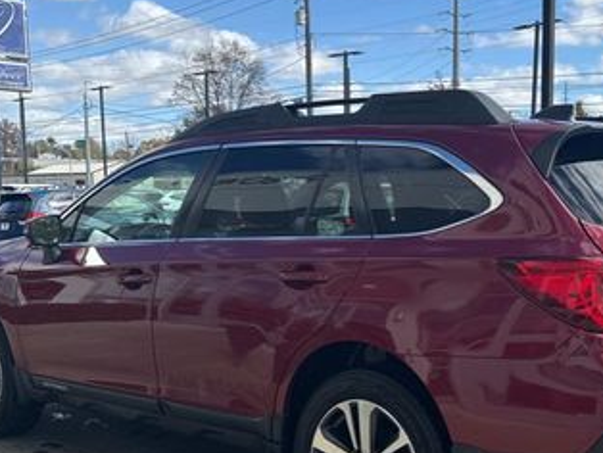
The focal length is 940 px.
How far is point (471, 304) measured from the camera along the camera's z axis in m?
3.20

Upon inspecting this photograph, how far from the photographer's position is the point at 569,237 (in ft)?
10.1

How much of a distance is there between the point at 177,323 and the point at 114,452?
1478 mm

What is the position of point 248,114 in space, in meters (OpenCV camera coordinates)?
(-0.24, -0.52, 4.52)

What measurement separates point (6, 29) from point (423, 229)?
35.6m

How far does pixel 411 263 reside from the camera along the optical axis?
340 centimetres

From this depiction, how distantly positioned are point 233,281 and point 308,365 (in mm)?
530

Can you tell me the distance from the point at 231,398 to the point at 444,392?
3.84ft

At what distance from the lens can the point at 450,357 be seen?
323cm

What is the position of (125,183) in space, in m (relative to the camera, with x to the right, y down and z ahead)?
(-0.89, -0.21, 4.98)

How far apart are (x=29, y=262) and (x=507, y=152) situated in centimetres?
303

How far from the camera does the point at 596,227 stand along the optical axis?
3133 millimetres

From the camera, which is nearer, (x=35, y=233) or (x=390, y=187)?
(x=390, y=187)

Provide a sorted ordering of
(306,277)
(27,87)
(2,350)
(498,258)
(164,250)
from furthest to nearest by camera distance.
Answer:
(27,87) → (2,350) → (164,250) → (306,277) → (498,258)

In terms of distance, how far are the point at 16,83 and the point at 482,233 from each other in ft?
114

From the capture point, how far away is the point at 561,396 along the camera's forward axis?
298 cm

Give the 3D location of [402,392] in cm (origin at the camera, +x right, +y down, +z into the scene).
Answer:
(37, 60, 337)

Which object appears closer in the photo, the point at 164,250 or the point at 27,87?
the point at 164,250

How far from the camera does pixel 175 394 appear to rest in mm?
4384

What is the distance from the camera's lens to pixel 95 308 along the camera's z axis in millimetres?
4859

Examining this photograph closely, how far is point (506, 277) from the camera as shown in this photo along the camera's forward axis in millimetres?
3137

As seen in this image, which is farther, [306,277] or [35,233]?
[35,233]

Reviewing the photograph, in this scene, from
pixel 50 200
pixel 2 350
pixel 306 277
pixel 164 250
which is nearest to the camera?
pixel 306 277
